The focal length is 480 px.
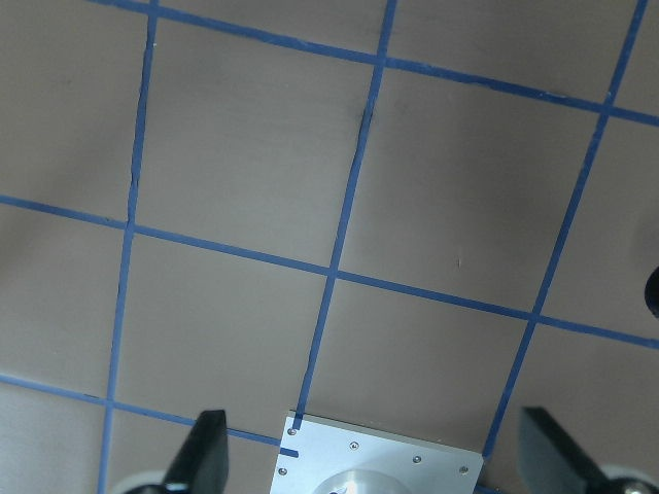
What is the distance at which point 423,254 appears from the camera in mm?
542

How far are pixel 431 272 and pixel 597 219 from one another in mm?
188

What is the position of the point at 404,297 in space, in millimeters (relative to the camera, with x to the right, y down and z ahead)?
(82, 61, 556)

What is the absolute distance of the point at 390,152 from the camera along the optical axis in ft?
1.692

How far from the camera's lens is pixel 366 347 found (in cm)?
57.4

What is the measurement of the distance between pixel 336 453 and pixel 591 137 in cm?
47.4

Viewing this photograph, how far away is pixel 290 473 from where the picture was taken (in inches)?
24.17

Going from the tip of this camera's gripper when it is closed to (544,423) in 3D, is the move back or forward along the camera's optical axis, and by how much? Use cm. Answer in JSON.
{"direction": "back", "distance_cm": 2.9}

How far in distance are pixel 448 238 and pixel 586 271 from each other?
160 mm

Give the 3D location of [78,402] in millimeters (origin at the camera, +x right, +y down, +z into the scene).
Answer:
(-330, 203, 615)

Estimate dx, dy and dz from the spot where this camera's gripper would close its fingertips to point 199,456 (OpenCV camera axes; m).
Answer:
(-0.045, -0.006, -0.042)

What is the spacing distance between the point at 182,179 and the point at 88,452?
397 millimetres

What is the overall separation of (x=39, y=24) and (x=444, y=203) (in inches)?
18.65

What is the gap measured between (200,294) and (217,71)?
254 millimetres

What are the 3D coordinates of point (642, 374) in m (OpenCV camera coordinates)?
(0.366, 0.152, 0.563)

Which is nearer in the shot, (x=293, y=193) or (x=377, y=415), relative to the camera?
(x=293, y=193)

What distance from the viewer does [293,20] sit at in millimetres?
488

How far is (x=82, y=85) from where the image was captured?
0.515 m

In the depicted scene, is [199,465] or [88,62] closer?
[199,465]

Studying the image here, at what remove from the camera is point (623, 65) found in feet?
1.580

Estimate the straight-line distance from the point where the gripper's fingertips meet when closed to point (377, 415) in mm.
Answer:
464

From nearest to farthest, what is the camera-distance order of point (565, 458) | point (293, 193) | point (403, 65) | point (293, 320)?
point (565, 458) < point (403, 65) < point (293, 193) < point (293, 320)

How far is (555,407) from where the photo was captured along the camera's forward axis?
0.579 m

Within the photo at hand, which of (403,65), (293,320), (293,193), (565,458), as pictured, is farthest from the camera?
(293,320)

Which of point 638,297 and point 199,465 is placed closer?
point 199,465

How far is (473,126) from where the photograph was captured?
50.5cm

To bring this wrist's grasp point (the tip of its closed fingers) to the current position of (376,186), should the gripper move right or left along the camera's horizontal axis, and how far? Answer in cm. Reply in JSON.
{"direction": "right", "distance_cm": 3.5}
